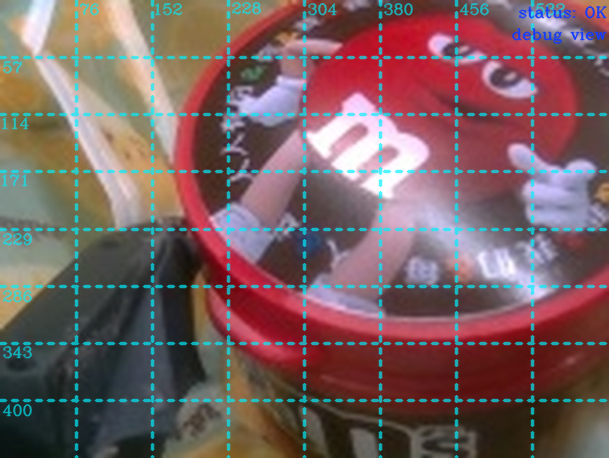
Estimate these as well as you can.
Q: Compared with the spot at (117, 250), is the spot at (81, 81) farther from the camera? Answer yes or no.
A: Yes
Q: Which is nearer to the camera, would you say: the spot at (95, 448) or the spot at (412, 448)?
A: spot at (95, 448)
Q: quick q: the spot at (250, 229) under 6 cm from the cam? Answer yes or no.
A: No
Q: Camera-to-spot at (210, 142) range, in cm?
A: 8.3
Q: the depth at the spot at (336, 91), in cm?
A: 8.4
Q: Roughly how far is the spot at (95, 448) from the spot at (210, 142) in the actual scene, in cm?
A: 3.2
